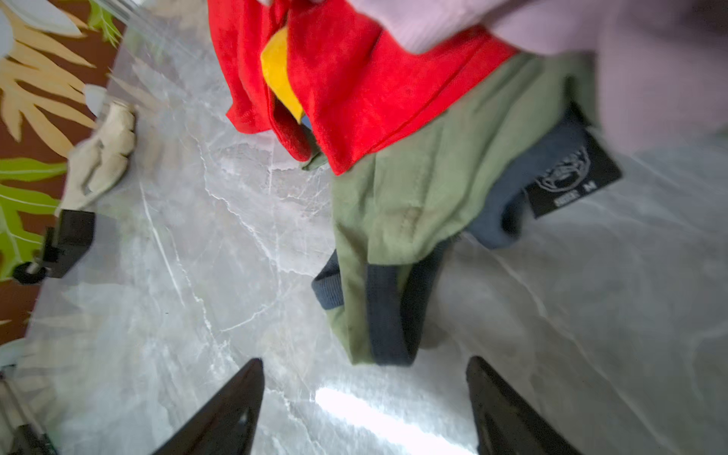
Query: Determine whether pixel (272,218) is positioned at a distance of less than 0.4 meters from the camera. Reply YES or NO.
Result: YES.
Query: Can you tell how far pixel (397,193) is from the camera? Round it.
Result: The depth of pixel (397,193) is 0.13 meters.
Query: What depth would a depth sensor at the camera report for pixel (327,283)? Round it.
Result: Seen from the camera, pixel (327,283) lies at a depth of 0.15 meters.
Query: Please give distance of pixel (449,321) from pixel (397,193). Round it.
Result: A string stretched from pixel (449,321) to pixel (397,193) would measure 0.07 meters.
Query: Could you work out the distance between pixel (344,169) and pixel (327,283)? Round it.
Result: The Euclidean distance from pixel (344,169) to pixel (327,283) measures 0.06 meters.
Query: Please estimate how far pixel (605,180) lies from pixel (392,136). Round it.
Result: A string stretched from pixel (605,180) to pixel (392,136) would measure 0.10 meters.
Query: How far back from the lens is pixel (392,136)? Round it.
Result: The estimated depth of pixel (392,136) from the camera is 0.13 meters.
